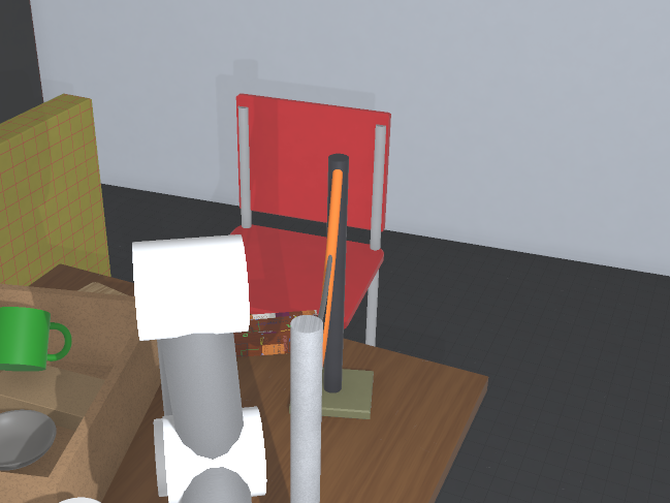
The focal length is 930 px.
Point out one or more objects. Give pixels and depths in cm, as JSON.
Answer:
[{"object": "mug", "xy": [22, 339], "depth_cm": 123.8}, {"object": "box", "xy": [44, 394], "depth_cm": 125.9}, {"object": "bowl", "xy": [11, 439], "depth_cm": 121.4}]

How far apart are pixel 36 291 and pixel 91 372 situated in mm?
141

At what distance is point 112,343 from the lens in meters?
1.343

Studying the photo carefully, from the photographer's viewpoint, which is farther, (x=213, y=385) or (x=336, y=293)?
(x=336, y=293)

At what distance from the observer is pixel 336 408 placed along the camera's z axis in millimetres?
1274

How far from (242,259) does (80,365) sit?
2.425ft

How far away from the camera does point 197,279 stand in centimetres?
70.1

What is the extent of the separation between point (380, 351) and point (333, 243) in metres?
0.359

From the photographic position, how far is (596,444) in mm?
2563

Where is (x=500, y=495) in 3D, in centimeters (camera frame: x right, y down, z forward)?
(42.2, 62.2, 238.4)

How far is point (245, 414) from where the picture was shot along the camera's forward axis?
2.699 feet

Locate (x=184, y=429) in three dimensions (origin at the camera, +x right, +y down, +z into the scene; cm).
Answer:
(-12.7, 14.9, 78.3)

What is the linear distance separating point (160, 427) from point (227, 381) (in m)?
0.211

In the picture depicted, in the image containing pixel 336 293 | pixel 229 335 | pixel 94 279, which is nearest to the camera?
pixel 229 335

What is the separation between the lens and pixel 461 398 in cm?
132.4

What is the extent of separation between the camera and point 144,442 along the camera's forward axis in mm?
1226

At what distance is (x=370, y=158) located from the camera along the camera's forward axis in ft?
7.993
